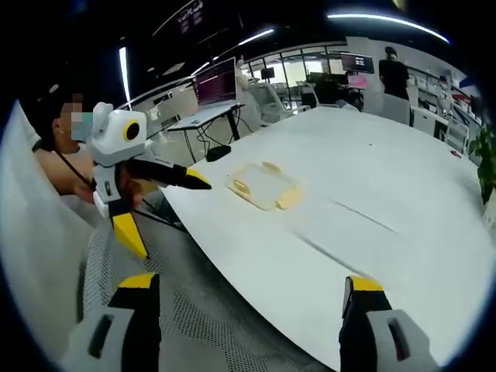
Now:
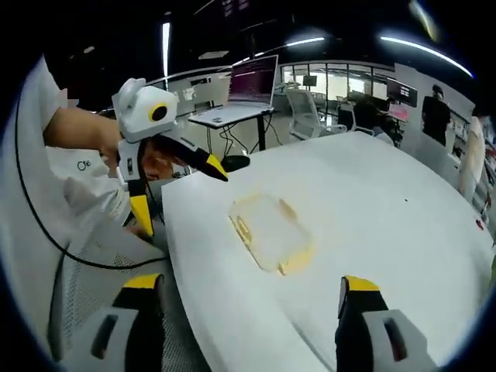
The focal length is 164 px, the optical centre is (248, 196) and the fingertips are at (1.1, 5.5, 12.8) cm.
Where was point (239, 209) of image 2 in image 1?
[234, 177]
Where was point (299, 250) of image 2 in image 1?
[288, 189]
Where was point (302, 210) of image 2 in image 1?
[284, 167]
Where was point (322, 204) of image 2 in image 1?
[299, 160]
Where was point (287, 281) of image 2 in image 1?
[286, 213]
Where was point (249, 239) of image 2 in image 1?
[247, 193]
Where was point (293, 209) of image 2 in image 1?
[276, 166]
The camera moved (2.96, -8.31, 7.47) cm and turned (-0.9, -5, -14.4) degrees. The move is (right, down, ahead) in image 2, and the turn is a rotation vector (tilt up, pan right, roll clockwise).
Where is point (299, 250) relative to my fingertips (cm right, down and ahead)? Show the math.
Same point in image 1: (288, 189)
Lens distortion: too large to triangulate
Estimated depth ≈ 26.1 cm
Right of the camera ≈ 8.7 cm
Down from the camera ≈ 9.3 cm
Offset = (right, down, depth) - fingertips = (8.7, 9.3, 26.1) - (1.1, 5.5, 12.8) = (7.6, 3.8, 13.3) cm
Would the fingertips close on that exact spot? no
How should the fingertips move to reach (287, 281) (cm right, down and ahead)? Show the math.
Same point in image 1: (286, 213)
Lens distortion: too large to triangulate
Estimated depth ≈ 22.0 cm
Right of the camera ≈ 5.8 cm
Down from the camera ≈ 13.0 cm
Offset = (right, down, depth) - fingertips = (5.8, 13.0, 22.0) - (1.1, 5.5, 12.8) = (4.7, 7.5, 9.2) cm
Would the fingertips close on that exact spot? no
